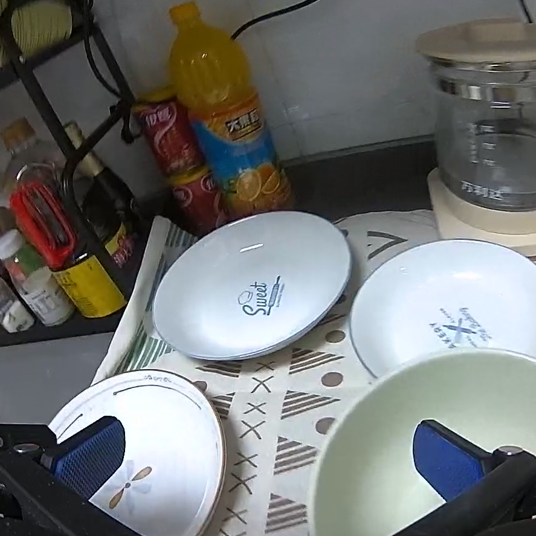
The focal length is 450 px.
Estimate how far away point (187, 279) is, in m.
0.479
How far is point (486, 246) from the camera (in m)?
0.363
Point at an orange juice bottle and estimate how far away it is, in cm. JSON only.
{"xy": [209, 66], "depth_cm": 39.5}
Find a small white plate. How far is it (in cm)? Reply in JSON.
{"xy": [259, 281], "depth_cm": 47.0}
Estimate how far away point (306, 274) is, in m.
0.445
